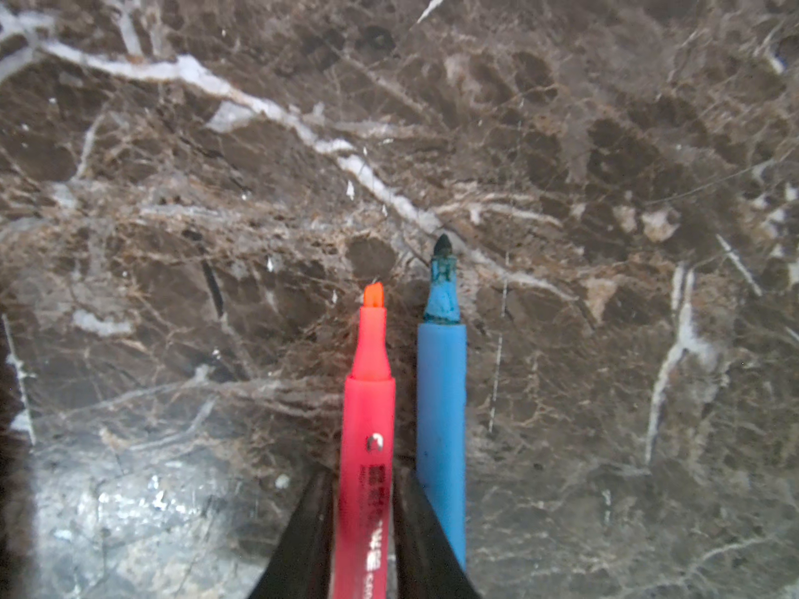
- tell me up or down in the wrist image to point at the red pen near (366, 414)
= up
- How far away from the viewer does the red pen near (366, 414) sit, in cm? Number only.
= 9.1
